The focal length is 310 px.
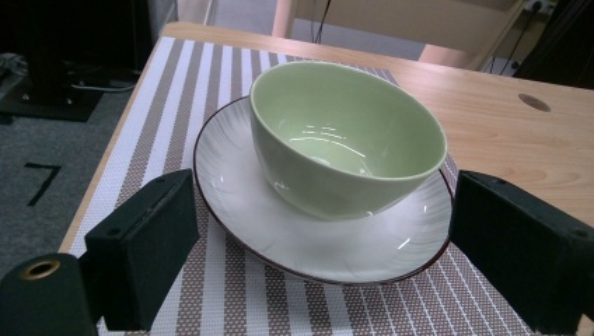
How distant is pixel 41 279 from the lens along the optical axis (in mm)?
54

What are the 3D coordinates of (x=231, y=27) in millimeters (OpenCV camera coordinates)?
(-446, -965, 2071)

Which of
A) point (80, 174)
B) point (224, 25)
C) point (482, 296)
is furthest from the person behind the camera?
point (224, 25)

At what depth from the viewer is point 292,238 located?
19.1cm

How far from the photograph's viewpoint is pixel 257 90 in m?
0.19

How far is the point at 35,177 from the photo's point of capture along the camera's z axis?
0.93 m

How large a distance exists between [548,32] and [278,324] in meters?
1.71

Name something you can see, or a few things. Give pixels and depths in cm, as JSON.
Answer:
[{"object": "green bowl", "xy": [346, 136], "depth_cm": 25.2}]

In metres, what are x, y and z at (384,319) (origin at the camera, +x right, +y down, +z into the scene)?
(0.050, 0.086, 0.172)

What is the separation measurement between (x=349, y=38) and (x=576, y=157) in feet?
7.24

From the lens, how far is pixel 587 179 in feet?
1.10

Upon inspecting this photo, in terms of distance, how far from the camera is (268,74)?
199mm

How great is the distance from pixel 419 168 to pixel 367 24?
1.57 metres

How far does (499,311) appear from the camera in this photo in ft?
0.63

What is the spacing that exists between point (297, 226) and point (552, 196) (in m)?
0.27

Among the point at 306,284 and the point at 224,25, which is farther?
the point at 224,25

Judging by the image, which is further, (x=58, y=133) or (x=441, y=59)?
(x=441, y=59)

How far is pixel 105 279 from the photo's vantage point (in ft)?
0.20
